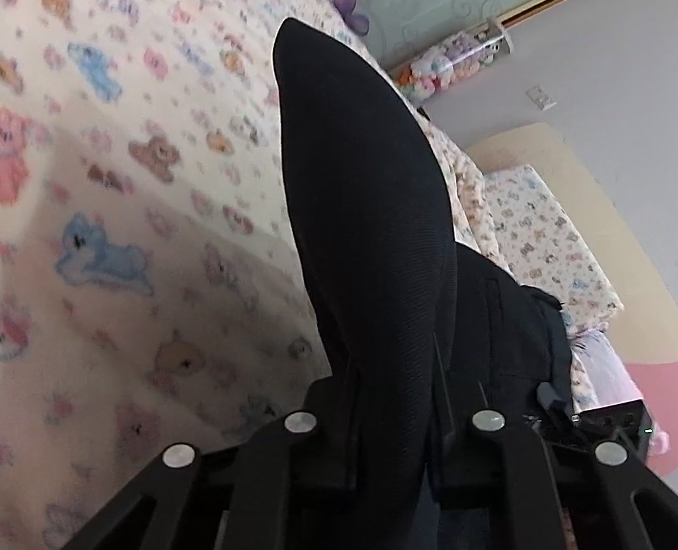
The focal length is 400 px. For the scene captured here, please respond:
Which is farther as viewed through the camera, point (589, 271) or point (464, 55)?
point (464, 55)

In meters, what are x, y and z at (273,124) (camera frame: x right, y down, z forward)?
(-0.070, -0.153, 0.391)

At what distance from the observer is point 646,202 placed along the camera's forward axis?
48.65 inches

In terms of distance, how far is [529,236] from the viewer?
1204 millimetres

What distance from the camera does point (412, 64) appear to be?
1.996m

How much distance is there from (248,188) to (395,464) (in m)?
0.248

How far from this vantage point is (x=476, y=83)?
1.983 metres

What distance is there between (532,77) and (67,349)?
89.57 inches

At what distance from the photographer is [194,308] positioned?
0.195 metres

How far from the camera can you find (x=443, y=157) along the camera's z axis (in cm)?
120.3

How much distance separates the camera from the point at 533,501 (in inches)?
2.04

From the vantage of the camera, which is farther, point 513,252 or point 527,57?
point 527,57

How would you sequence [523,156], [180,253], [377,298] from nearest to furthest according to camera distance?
[377,298] → [180,253] → [523,156]

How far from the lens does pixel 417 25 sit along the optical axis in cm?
199.2

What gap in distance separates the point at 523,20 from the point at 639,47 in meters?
0.794

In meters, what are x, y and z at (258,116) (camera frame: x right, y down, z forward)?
(-0.083, -0.153, 0.368)

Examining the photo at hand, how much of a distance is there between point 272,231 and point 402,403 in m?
0.221
